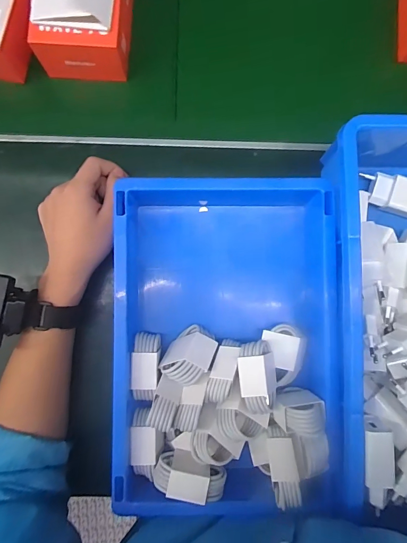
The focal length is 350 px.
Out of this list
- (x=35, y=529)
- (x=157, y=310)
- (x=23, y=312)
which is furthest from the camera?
(x=157, y=310)

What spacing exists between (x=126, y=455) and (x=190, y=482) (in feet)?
0.21

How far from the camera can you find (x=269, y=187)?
1.108 feet

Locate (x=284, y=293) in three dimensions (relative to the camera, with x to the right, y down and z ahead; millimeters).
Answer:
(89, 24, 383)

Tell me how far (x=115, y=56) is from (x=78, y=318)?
0.924ft

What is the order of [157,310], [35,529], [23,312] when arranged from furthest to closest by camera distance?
[157,310]
[23,312]
[35,529]

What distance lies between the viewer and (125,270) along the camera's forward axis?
32.5 cm

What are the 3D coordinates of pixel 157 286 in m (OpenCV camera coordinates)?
(-0.050, 0.016, 0.373)

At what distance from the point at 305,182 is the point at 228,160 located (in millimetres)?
104

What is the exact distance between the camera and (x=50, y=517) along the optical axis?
0.29m

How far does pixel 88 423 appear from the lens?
38.6 centimetres

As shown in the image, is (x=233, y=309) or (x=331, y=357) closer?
(x=331, y=357)

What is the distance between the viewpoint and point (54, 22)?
1.167 feet

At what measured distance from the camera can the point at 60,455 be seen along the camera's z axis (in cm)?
34.5

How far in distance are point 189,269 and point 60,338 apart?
0.15 metres

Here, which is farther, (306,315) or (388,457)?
(306,315)

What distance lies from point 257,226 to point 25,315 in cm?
25.1

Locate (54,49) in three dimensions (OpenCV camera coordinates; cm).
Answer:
(-15.7, -23.4, 36.8)

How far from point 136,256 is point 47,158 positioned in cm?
15.8

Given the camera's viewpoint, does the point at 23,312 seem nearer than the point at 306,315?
Yes

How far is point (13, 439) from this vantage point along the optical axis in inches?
12.50

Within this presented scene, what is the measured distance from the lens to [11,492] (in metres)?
0.30

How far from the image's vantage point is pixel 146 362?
13.15 inches
